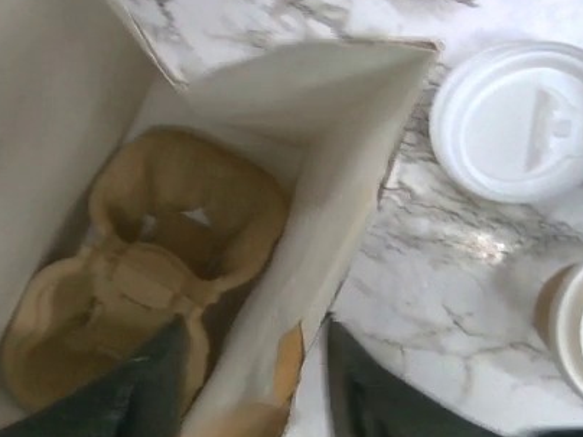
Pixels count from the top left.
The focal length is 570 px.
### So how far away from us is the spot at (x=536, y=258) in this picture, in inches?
About 14.1 in.

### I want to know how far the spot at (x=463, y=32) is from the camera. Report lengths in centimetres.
About 37.5 cm.

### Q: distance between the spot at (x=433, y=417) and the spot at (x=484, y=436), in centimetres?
About 0.9 cm.

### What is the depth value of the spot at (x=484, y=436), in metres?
About 0.076 m.

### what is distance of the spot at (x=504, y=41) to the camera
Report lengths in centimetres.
About 37.1 cm.

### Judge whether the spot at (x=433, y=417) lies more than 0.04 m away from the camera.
Yes.

